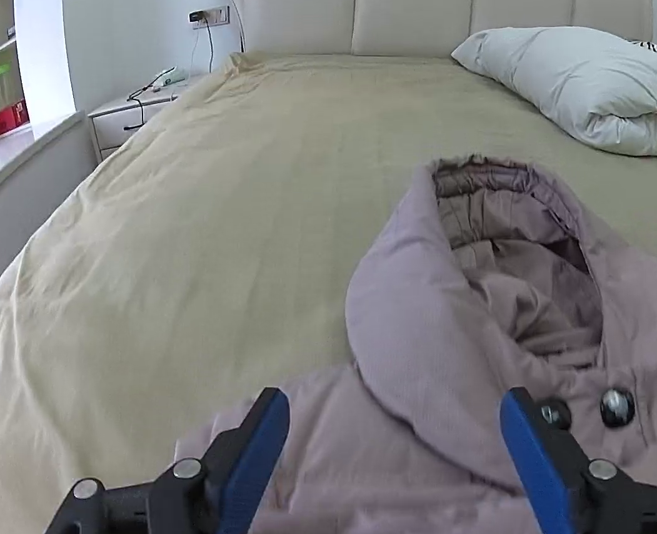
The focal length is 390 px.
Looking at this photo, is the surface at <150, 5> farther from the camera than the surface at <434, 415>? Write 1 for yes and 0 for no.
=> 1
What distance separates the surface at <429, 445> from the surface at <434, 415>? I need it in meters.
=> 0.016 m
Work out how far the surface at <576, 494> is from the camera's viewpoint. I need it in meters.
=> 0.054 m
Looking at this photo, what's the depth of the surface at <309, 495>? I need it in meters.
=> 0.153 m
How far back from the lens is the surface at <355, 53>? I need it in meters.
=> 1.256 m
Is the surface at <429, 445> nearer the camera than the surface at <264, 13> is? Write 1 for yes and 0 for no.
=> 1
